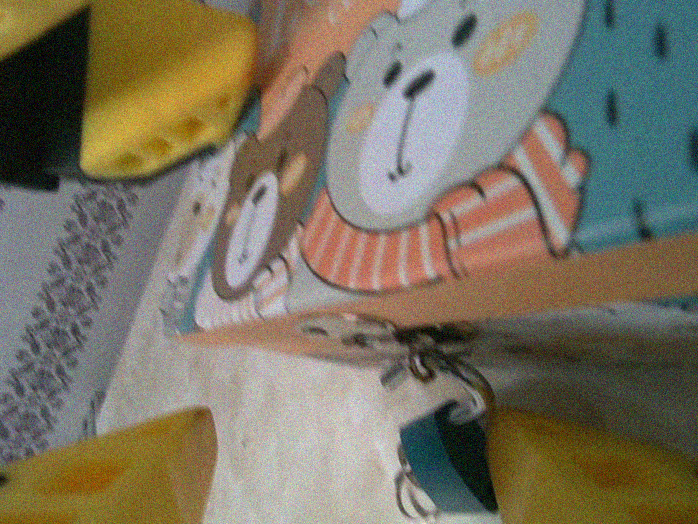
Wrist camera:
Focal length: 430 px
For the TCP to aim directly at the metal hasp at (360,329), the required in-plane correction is 0 centimetres to the right and 3 centimetres up.
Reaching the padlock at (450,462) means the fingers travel 2 centimetres to the right, 1 centimetre down and 0 centimetres back.
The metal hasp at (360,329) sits 7 centimetres from the camera.
